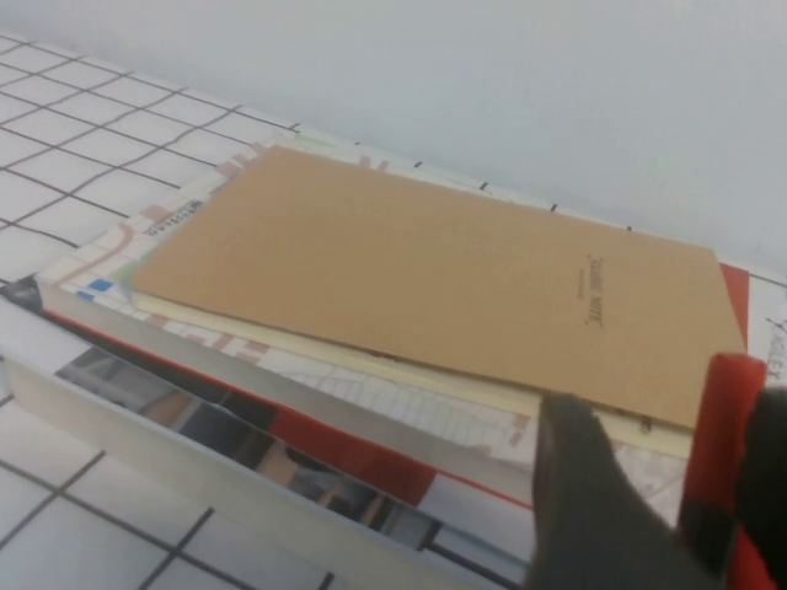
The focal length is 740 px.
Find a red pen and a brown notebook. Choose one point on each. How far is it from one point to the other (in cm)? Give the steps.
Red pen: at (727, 429), depth ≈ 12.9 cm
Brown notebook: at (418, 271), depth ≈ 28.1 cm
Difference in the image plane ≈ 5.7 cm
Depth difference = 28.1 - 12.9 = 15.2 cm
Distance = sqrt(difference in the image plane^2 + depth difference^2) = sqrt(5.7^2 + 15.2^2) = 16.2 cm
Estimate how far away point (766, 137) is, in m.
0.406
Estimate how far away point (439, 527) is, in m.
0.212
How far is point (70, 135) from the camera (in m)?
0.450
